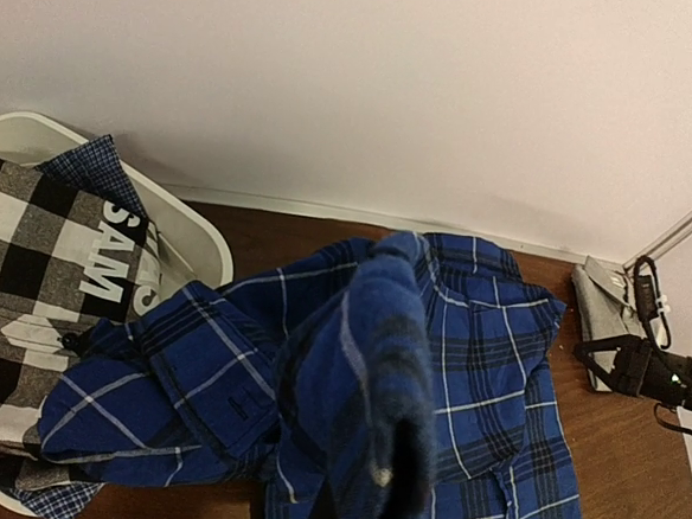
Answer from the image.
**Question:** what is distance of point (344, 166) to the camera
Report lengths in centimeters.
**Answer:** 46.0 cm.

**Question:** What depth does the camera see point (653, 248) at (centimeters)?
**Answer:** 67.8 cm.

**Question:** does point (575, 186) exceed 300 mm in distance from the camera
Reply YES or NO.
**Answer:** YES.

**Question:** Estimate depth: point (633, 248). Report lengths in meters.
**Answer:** 0.685 m.

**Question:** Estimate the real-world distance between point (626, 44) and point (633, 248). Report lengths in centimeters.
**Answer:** 51.2 cm.

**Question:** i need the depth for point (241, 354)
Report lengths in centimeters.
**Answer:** 20.5 cm.

